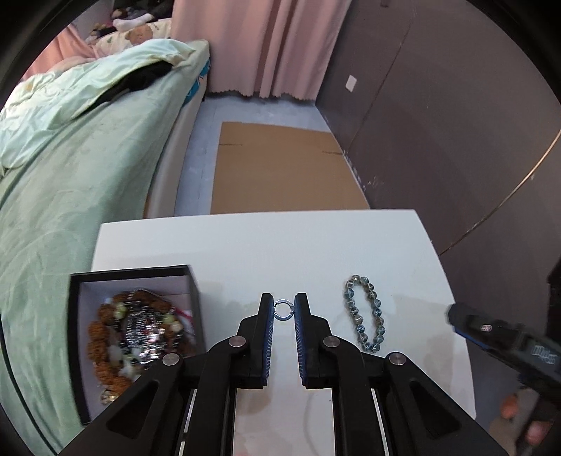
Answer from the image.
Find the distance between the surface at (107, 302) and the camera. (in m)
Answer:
0.131 m.
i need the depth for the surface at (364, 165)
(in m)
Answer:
0.958 m.
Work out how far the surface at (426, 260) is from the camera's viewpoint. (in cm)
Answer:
25.5 cm.
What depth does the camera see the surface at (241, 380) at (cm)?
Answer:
6.6 cm.
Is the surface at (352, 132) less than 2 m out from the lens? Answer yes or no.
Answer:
Yes.
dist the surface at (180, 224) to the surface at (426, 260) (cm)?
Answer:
31.6 cm.
